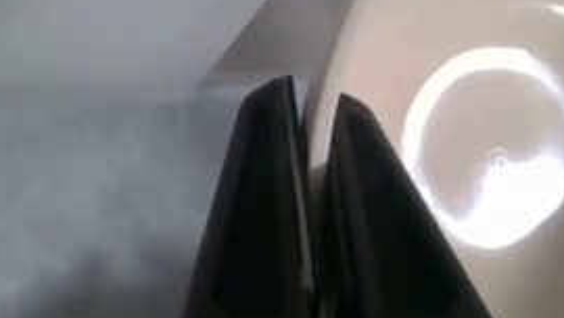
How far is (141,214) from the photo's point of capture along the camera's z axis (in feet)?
2.670

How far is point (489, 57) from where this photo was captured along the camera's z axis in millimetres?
175

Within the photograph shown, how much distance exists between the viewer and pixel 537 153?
183 millimetres

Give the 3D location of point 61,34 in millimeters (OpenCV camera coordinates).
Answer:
(-179, -101, 542)

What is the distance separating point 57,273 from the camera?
0.763m

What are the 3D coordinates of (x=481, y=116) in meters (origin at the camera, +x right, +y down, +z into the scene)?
(0.052, -0.011, 0.178)

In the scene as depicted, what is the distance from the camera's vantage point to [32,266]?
753 mm

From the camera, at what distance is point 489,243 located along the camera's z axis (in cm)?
18.3

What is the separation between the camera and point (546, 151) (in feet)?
0.601

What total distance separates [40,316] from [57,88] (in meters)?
0.257

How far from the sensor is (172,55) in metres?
0.648

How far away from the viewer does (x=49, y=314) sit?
0.753 metres

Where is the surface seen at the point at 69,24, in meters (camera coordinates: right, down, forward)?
(-0.165, -0.105, 0.521)
